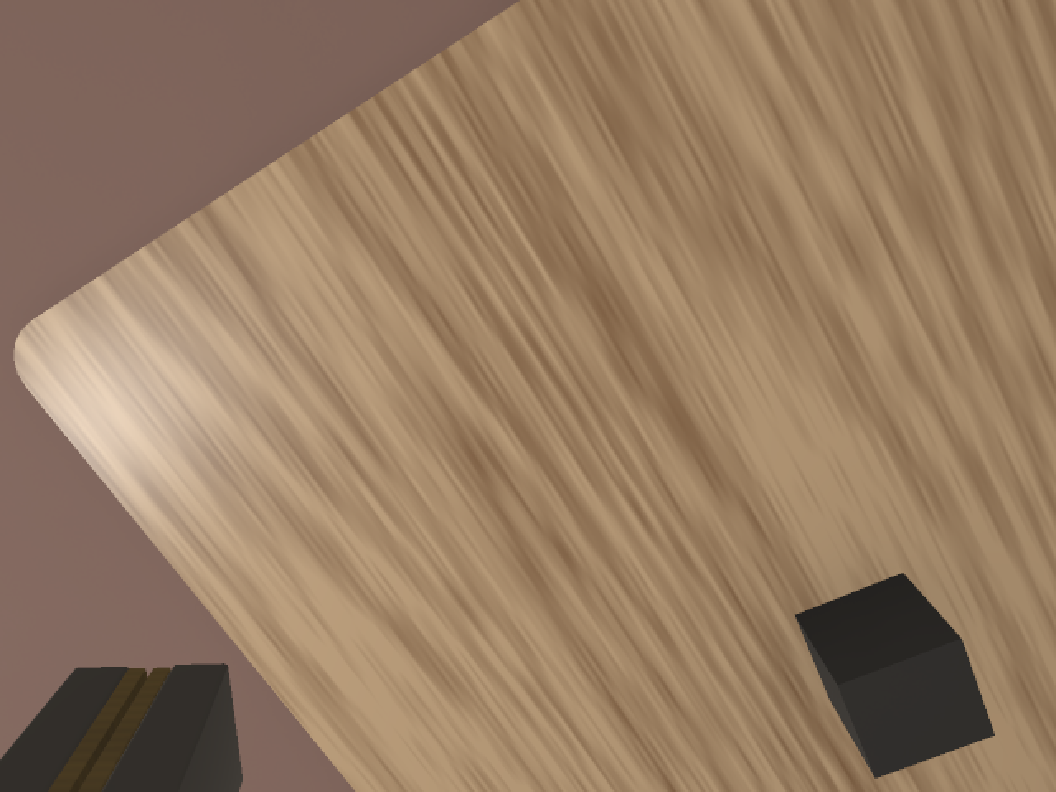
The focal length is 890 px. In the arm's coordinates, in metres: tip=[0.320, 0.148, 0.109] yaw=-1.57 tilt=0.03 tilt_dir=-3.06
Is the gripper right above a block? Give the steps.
Block: pixel (895, 675)
Where the gripper would land: (321, 410)
Error right in the image ≈ 0.123 m
Error up in the image ≈ -0.055 m
Image right, in the arm's axes = (cos(yaw), sin(yaw)) = (cos(-1.57), sin(-1.57)) = (0.001, -1.000)
Image up, in the arm's axes = (-sin(yaw), cos(yaw)) = (1.000, 0.001)
Move = error right × image right + error up × image up = 0.123 × (0.001, -1.000) + (-0.055) × (1.000, 0.001) = (-0.055, -0.123) m
Goal = tip + move = (0.320, 0.148) + (-0.055, -0.123) = (0.265, 0.025) m
Distance to move = √((-0.055)² + (-0.123)²) = 0.135 m
Lined up (within 0.02 m)? 0.135 ≥ 0.02, so no
